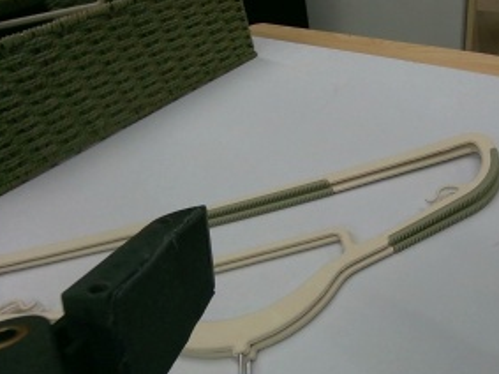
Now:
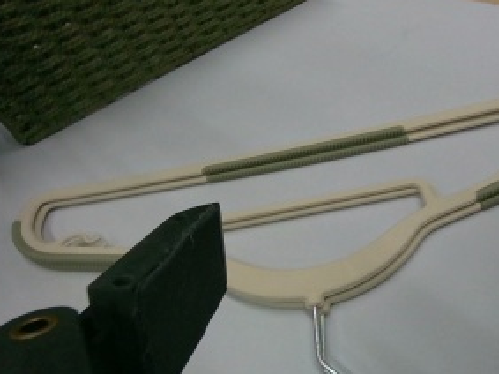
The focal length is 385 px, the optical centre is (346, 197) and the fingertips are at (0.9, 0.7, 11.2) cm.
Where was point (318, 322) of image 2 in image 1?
[244, 369]
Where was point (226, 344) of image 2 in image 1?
out of view
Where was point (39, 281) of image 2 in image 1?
out of view
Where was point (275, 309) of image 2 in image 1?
[205, 359]
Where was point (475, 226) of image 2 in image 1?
[389, 269]
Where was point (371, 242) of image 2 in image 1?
[295, 289]
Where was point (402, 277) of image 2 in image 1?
[323, 321]
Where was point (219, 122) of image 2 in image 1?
[161, 182]
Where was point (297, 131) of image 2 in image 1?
[233, 187]
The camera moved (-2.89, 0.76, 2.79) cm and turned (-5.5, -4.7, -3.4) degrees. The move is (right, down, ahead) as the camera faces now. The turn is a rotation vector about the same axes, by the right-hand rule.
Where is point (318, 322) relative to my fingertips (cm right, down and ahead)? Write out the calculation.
In image 1: (244, 369)
Lens distortion: small
Without the rotation = (244, 369) rotated by (5.5, 4.7, 3.4) degrees = (272, 319)
Parallax in x = 272 - 318 = -46 px
Pixels from centre = 272 - 346 = -74 px
Depth = (focal length * move right - pixels from centre * move ahead) / parallax = (385 * (-2.89) - (-74) * 2.79) / (-46) = (-1112.65 - (-206.46)) / (-46) = -906.19 / (-46) = 19.7 cm
Right of the camera = (x - centre x) * depth / focal length = (318 - 346) * 19.7 / 385 = -1.4 cm
Down from the camera = (y - centre y) * depth / focal length = (322 - 197) * 19.7 / 385 = 6.4 cm
Offset = (right, down, depth) - fingertips = (-1.4, 6.4, 19.7) - (0.9, 0.7, 11.2) = (-2.3, 5.7, 8.5) cm
Between the fingers? no
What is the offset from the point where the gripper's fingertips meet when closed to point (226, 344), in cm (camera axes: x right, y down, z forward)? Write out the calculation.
In image 1: out of view, so can't triangulate
Estimated depth ~ 19.1 cm
Right of the camera = (x - centre x) * depth / focal length = (226 - 346) * 19.1 / 385 = -6.0 cm
Down from the camera = (y - centre y) * depth / focal length = (344 - 197) * 19.1 / 385 = 7.3 cm
Offset = (right, down, depth) - fingertips = (-6.0, 7.3, 19.1) - (0.9, 0.7, 11.2) = (-6.9, 6.6, 7.9) cm
Between the fingers? no
